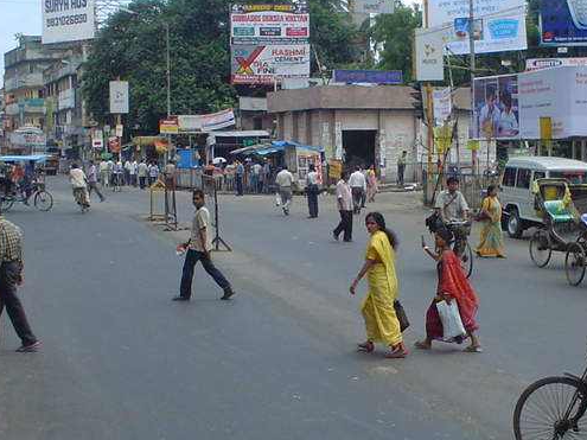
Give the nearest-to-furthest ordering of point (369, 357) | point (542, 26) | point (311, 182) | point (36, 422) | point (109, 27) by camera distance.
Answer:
point (36, 422)
point (369, 357)
point (311, 182)
point (542, 26)
point (109, 27)

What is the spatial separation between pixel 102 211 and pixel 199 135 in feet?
80.7

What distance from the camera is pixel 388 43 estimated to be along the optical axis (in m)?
64.4

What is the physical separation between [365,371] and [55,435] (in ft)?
10.6

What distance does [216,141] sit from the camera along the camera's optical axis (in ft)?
182

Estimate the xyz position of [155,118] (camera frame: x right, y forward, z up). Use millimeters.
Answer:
(-8848, 62209, 6578)

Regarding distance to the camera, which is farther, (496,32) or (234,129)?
(234,129)

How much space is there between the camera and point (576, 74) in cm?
2601

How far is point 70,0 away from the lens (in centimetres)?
6406

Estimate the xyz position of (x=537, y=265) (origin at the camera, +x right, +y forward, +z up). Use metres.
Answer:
(4.54, 17.66, -0.84)

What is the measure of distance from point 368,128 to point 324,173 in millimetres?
4524

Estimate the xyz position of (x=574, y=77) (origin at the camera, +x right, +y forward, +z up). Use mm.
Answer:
(7687, 25947, 3895)

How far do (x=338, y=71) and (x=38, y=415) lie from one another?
40.6 m

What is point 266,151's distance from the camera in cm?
4668

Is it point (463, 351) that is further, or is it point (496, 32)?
point (496, 32)

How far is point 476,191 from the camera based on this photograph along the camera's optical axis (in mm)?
30510

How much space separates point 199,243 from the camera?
13.9 metres

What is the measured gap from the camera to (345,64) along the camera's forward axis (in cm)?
6356

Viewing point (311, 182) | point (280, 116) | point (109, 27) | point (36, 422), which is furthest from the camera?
point (109, 27)

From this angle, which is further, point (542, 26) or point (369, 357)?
point (542, 26)

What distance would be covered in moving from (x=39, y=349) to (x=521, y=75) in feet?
70.5

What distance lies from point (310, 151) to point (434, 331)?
33147 mm

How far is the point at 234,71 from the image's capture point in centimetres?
5580
